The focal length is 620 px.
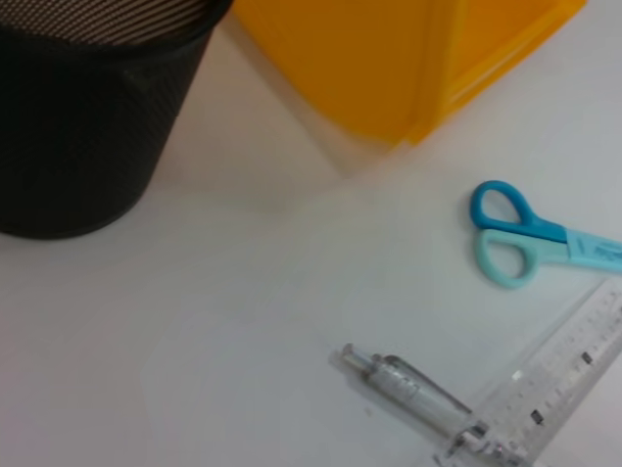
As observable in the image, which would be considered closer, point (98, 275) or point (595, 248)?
point (98, 275)

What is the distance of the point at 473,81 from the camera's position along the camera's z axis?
248mm

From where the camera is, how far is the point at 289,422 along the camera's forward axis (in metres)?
0.221

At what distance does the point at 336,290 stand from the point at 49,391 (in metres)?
0.111

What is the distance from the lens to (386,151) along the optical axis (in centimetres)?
29.4

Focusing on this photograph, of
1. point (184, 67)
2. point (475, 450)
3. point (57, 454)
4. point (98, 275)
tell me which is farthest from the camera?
point (475, 450)

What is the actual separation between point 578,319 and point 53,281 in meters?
0.233

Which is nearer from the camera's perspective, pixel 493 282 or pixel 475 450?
pixel 475 450

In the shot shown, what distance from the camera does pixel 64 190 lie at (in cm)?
18.8

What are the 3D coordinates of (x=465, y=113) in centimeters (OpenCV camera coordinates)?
(8.1, -6.3, 32.9)

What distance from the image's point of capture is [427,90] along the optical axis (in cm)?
22.5

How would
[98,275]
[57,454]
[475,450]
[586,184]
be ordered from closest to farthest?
[57,454] < [98,275] < [475,450] < [586,184]

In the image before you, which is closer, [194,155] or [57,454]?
[57,454]

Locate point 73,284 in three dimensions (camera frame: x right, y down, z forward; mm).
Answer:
(-80, 17, 208)

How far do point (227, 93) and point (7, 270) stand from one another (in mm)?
116

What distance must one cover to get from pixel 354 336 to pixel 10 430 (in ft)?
0.407

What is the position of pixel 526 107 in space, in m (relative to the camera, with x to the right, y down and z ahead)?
(0.120, -0.070, 0.353)

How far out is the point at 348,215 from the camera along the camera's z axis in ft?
0.884

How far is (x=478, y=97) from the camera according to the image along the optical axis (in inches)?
13.34

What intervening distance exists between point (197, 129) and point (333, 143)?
0.207ft

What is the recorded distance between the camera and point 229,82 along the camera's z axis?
27.1cm

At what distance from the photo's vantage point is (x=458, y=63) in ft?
0.870

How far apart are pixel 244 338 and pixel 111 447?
0.057m
